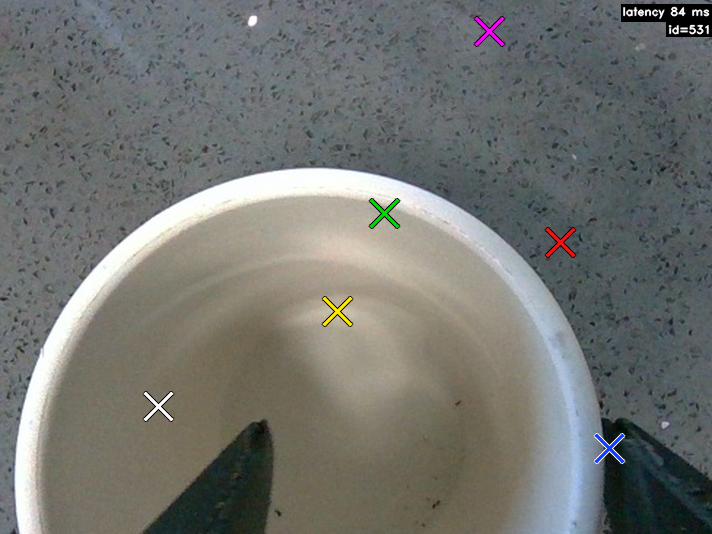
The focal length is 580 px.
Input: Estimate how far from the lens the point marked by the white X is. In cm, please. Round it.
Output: 13 centimetres
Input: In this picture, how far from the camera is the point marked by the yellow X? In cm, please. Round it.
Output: 16 centimetres
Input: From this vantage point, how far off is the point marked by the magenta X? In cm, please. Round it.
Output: 21 centimetres
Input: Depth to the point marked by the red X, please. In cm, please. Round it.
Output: 19 centimetres
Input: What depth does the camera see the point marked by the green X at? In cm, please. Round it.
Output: 10 centimetres
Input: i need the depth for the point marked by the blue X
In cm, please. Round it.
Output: 9 centimetres
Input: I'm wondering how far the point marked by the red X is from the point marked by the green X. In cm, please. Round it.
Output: 10 centimetres
